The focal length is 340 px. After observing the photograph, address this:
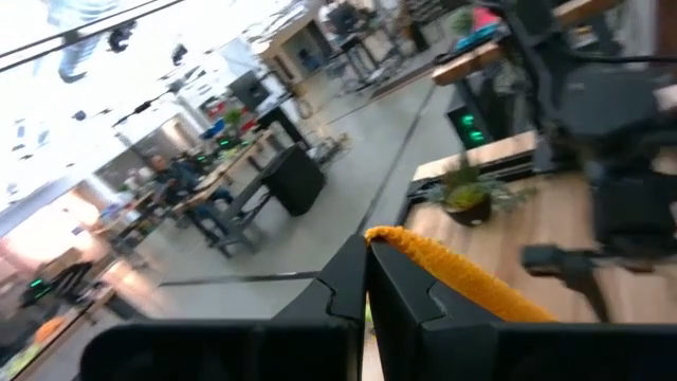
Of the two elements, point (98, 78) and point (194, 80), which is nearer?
point (98, 78)

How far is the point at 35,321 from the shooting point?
2.985 metres

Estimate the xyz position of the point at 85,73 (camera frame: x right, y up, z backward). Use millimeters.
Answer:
(-3020, 1417, -4002)

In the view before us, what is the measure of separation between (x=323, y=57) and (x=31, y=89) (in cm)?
395.6

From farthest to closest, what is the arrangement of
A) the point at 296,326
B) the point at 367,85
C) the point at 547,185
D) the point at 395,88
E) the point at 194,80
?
the point at 367,85 > the point at 395,88 > the point at 194,80 > the point at 547,185 > the point at 296,326

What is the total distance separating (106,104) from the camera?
14.024 ft

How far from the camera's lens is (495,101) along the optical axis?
2107mm

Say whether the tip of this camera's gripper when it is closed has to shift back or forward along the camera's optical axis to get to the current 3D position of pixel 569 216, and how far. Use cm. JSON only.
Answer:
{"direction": "forward", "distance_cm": 48.6}

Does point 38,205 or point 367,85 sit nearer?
point 38,205

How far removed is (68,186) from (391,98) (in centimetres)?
451.4

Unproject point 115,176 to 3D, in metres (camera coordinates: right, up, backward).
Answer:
(-2.942, 0.227, -4.444)

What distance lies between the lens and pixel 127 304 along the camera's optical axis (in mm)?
2856

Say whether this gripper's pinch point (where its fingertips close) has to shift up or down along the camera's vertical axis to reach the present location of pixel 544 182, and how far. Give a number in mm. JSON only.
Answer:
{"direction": "up", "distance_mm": 42}

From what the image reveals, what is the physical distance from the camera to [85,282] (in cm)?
299.1

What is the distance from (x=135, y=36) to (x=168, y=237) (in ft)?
9.264

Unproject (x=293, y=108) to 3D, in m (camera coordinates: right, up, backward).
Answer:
(-0.741, 1.334, -5.380)

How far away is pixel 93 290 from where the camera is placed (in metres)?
2.950

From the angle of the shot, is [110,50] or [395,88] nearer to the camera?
[110,50]

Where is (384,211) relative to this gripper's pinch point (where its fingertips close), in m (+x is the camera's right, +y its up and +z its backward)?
(0.357, -0.129, -2.778)

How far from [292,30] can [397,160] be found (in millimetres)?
3211

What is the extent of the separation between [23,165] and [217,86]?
2.456 metres

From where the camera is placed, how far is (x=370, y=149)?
425.3 centimetres

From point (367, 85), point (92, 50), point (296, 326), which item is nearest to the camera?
point (296, 326)

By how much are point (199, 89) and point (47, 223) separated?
2515mm

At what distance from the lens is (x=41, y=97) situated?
3823mm

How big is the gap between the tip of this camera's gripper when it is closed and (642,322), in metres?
0.485

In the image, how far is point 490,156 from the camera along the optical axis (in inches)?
33.81
